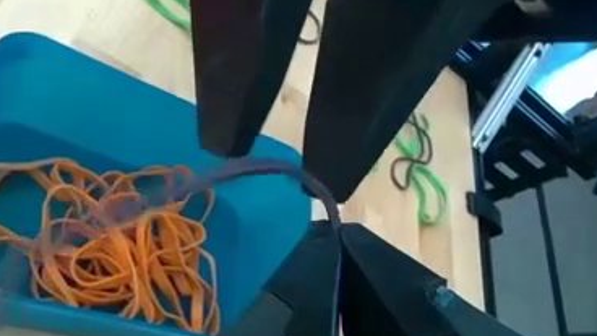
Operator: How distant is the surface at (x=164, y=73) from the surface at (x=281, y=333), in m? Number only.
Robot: 0.340
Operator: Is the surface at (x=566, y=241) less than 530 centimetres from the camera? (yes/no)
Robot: Yes
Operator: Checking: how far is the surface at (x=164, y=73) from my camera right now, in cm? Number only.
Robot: 37.7
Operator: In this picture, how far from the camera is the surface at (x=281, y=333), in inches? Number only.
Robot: 2.5
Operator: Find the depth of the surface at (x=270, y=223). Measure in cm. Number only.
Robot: 33.9
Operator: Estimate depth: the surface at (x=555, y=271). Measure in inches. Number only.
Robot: 93.7
